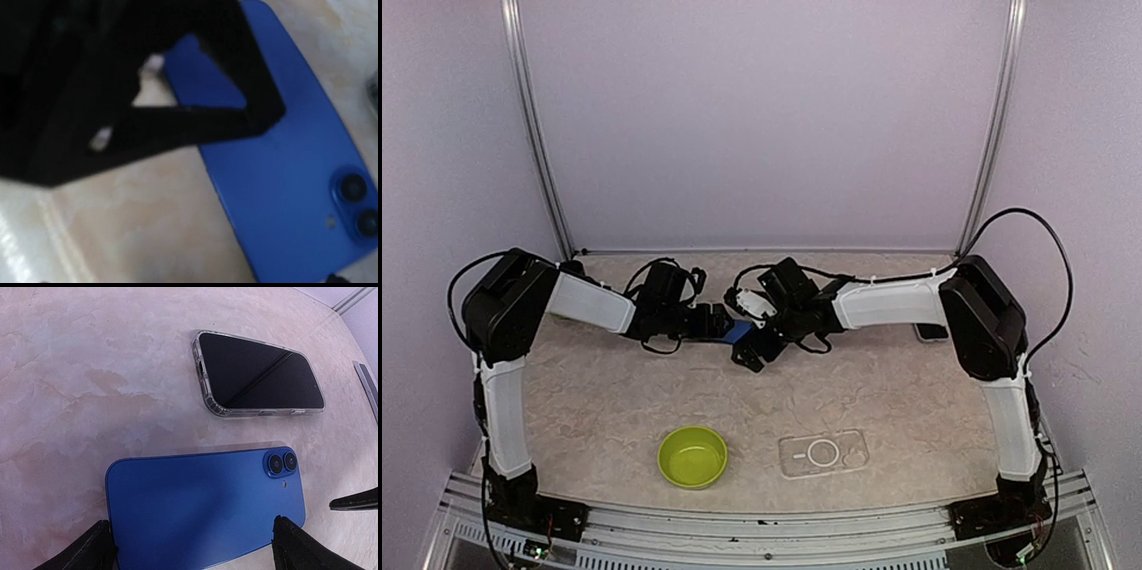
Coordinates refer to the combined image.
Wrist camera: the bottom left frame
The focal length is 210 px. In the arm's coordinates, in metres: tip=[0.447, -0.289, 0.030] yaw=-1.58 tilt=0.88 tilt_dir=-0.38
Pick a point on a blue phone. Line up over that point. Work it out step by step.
Blue phone: pixel (201, 505)
Going straight down, the gripper lands at: (181, 528)
Error right in the picture ~ 0.013 m
Error up in the picture ~ 0.012 m
Picture right, in the arm's axes = (cos(yaw), sin(yaw)) = (cos(-1.58), sin(-1.58)) = (-0.009, -1.000)
Picture up, in the arm's axes = (-sin(yaw), cos(yaw)) = (1.000, -0.009)
Move = error right * picture right + error up * picture up = 0.013 * (-0.009, -1.000) + 0.012 * (1.000, -0.009) = (0.012, -0.013) m
New position = tip + move = (0.447, -0.289) + (0.012, -0.013) = (0.459, -0.302) m
Length of the move = sqrt(0.012**2 + (-0.013)**2) = 0.018 m
Lined up already (within 0.02 m)? 0.018 < 0.02, so yes
